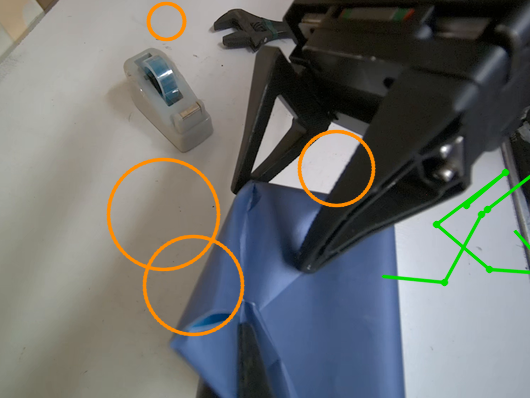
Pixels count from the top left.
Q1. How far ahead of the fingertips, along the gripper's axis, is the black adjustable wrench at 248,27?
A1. roughly 38.2 centimeters

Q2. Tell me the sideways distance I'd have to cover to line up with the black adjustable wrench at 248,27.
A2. right 2.2 centimeters

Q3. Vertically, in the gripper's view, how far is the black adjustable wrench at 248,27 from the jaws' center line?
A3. up 14.9 centimeters

